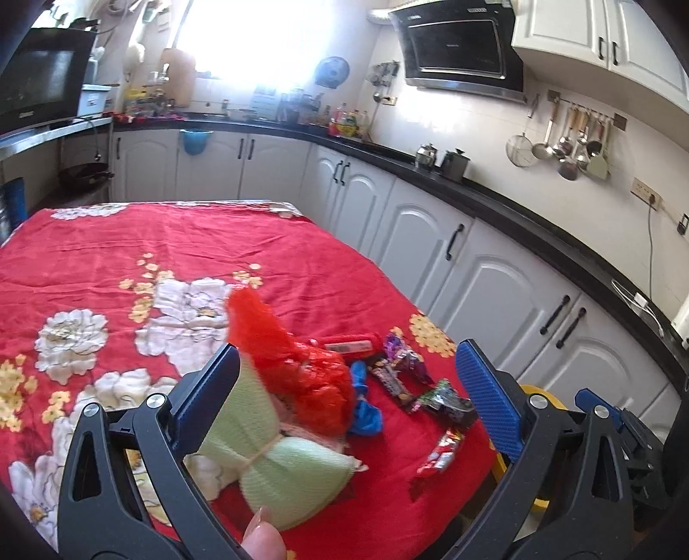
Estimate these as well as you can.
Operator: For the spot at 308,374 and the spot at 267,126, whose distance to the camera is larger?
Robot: the spot at 267,126
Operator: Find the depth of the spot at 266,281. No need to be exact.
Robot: about 39 cm
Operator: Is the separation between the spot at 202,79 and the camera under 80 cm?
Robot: no
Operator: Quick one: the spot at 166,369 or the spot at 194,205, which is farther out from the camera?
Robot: the spot at 194,205
